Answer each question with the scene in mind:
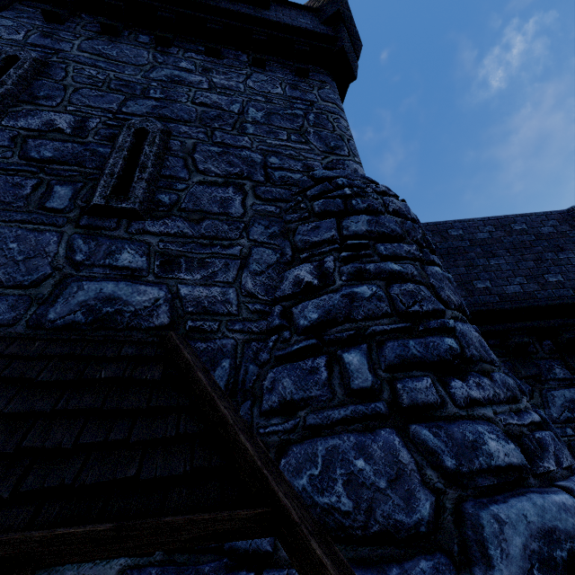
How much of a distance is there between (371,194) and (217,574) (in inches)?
175

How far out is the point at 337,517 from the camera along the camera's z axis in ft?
5.98

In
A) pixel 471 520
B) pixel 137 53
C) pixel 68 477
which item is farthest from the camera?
pixel 137 53

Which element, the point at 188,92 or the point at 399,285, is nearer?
the point at 399,285

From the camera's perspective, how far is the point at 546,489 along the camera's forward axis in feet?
6.41

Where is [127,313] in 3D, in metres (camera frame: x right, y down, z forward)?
(-1.59, 0.25, 2.84)

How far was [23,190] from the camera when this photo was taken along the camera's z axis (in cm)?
337

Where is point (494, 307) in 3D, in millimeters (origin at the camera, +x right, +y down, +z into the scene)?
(4181, 408, 5805)

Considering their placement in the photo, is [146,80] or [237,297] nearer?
[237,297]

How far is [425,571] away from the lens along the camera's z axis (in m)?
1.58

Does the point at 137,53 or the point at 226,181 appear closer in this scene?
the point at 226,181

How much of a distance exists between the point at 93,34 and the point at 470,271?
9.18m

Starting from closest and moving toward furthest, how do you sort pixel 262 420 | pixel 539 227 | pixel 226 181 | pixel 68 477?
pixel 68 477, pixel 262 420, pixel 226 181, pixel 539 227

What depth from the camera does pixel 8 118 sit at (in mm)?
3953

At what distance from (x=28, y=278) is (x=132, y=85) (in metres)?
4.07

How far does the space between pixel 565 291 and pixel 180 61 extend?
30.3ft

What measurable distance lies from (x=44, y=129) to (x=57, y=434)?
14.2ft

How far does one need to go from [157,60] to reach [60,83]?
75.7 inches

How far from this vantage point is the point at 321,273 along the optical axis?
10.8 feet

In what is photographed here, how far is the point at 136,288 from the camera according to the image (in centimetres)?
300

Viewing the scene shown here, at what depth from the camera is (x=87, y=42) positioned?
5480 mm

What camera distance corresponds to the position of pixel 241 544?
2010 mm

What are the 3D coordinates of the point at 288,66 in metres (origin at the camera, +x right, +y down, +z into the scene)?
(0.03, -5.24, 6.83)
